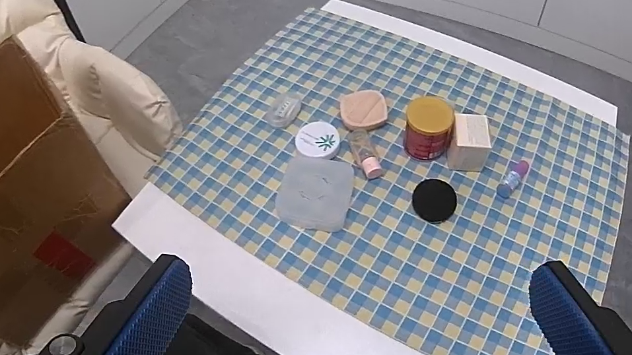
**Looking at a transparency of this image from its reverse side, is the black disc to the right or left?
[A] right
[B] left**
B

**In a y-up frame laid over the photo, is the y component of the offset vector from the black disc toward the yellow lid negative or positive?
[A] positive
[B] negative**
A

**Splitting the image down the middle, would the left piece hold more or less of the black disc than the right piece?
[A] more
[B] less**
B

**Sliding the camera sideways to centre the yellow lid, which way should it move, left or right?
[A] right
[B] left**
A

